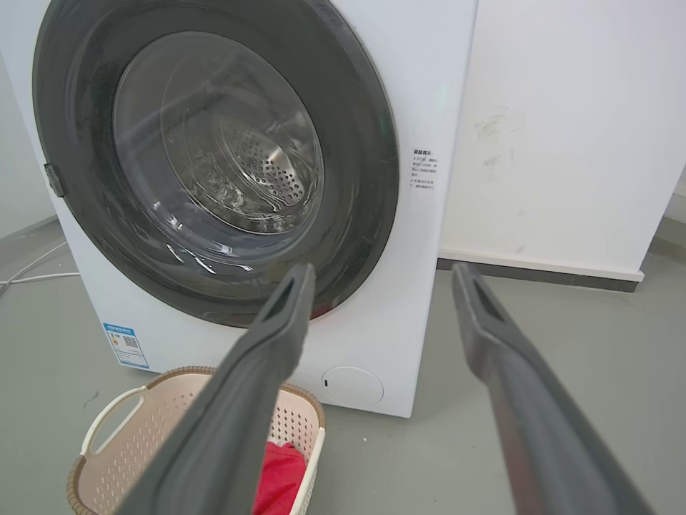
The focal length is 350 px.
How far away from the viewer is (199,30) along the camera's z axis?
40.3cm

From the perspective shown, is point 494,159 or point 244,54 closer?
point 244,54

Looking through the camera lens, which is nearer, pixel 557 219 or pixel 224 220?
pixel 224 220

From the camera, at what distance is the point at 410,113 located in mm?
394

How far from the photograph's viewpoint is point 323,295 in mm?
501

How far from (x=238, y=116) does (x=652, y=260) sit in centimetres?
149.6

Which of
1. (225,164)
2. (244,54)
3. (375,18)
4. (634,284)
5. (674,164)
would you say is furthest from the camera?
(634,284)

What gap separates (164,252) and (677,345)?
3.965 feet

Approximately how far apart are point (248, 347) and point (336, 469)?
2.076 ft

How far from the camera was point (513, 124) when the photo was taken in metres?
0.89

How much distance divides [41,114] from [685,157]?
1.34m

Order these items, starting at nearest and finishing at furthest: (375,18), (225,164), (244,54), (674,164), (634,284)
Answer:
(375,18), (244,54), (225,164), (674,164), (634,284)

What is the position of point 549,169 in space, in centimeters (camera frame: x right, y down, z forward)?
(56.6, -24.4, 92.2)

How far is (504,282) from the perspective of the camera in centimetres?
108.6

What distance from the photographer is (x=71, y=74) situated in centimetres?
45.1

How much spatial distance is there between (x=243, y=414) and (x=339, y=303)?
1.409 feet

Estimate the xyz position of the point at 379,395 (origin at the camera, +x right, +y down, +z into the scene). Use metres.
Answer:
(0.065, 0.252, 0.644)

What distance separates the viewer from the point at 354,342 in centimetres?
59.0

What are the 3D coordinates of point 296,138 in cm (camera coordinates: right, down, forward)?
(-6.4, -16.2, 48.8)

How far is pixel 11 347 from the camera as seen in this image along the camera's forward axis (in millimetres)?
877

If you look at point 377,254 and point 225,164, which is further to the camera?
point 225,164

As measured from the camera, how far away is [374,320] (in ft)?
1.82

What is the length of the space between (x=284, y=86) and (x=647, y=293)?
48.67 inches
